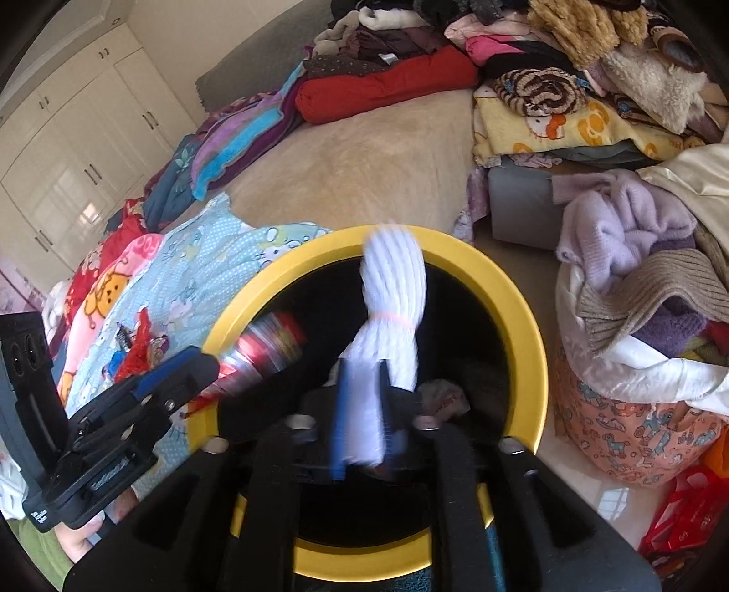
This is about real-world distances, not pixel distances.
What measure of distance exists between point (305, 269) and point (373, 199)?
19.4 cm

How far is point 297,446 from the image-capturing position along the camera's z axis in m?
0.072

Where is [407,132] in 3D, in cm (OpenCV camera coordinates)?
(8.4, -31.4, 45.5)

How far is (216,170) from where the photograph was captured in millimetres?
657

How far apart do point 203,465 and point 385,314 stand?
0.350 ft

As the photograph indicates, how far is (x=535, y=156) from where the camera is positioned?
50.6 centimetres

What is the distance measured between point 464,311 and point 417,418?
139 millimetres

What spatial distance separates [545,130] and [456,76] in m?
0.258

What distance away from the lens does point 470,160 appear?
60.1 centimetres

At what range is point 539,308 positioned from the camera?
553 millimetres

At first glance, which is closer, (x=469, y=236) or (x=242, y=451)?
(x=242, y=451)

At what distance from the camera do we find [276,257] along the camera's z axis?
1.071ft

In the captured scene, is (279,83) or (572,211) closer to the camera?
(572,211)

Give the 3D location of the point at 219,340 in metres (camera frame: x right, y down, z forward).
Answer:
(-0.132, 0.038, 0.233)

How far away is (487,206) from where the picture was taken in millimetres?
688

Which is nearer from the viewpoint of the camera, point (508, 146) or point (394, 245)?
point (394, 245)

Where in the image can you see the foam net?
[392, 314]

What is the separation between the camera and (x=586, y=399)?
0.287 meters
